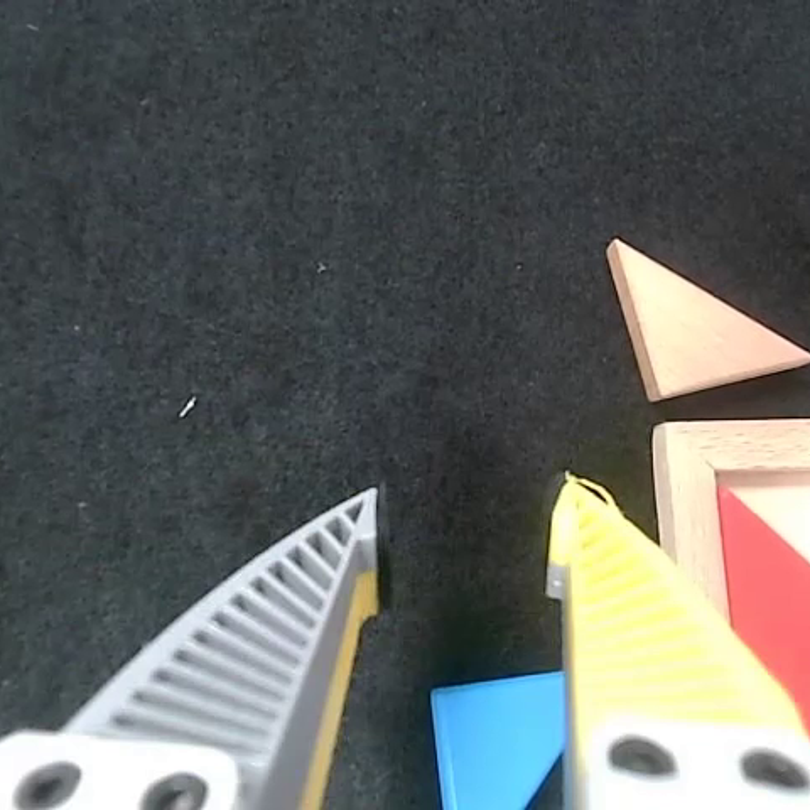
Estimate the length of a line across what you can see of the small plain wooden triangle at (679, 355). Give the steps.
Physical span ≈ 2.5 cm
Edge pixels: (653, 400), (715, 297)
Apparent span = √((715 - 653)² + (400 - 297)²) = 120 px
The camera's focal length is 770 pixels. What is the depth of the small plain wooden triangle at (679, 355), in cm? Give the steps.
Distance from the camera = focal length · physical span / apparent span = 770 · 2.5 / 120 = 16.0 cm
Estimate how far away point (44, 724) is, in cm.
14.2
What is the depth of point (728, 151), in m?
0.17
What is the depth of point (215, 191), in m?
0.17
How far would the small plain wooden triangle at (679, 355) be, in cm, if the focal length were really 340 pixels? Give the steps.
Distance from the camera = focal length · physical span / apparent span = 340 · 2.5 / 120 = 7.1 cm
